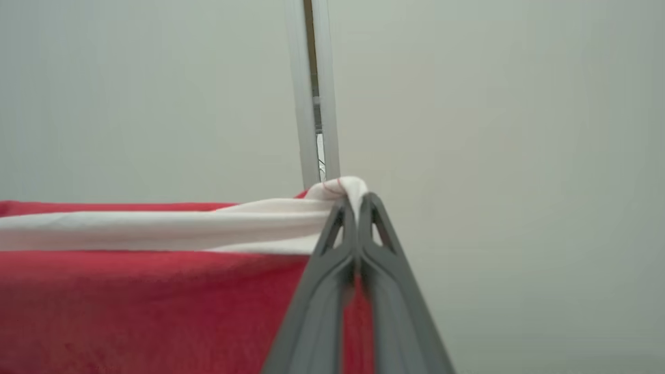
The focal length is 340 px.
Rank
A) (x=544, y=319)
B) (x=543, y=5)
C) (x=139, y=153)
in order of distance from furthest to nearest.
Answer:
(x=139, y=153) → (x=544, y=319) → (x=543, y=5)

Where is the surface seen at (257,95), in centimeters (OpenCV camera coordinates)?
(-15.6, -19.2, 71.3)

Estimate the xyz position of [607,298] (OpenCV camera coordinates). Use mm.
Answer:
(550, 224, 641)

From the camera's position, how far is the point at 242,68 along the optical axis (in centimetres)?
70.8

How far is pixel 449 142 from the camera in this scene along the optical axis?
654mm

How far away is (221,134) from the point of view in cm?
74.1

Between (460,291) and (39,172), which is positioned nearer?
(460,291)

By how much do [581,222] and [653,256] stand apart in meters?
0.152

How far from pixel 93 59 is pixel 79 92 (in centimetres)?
8.6

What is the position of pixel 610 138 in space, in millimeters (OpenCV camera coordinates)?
(522, -91, 597)

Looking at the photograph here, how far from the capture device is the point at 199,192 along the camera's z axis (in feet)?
2.540

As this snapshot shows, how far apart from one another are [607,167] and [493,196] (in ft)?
0.705

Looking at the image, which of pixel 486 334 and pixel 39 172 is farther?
pixel 39 172

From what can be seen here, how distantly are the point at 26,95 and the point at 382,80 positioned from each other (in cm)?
86.1

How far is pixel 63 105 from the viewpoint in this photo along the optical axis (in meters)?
0.807

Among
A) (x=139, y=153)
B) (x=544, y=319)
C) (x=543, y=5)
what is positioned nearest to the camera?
(x=543, y=5)

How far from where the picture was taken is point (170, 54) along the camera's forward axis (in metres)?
0.734

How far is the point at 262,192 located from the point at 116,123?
384mm

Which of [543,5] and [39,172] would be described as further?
[39,172]

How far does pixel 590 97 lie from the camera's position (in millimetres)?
593

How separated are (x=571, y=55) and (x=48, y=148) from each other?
3.842 feet

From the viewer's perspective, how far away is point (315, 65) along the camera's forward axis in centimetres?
67.7

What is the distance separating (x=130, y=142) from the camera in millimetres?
788
